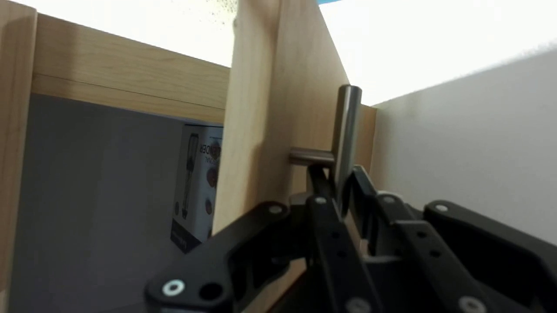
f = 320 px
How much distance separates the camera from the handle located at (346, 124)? It's about 15.7 centimetres away.
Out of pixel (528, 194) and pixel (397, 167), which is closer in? Closer: pixel (528, 194)
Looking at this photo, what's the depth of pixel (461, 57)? It's about 45.7 centimetres away.
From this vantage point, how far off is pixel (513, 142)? Its depth is about 39.7 centimetres.
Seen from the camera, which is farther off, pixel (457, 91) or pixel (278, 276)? That's pixel (457, 91).
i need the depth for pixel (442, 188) It's 45.8 centimetres away.
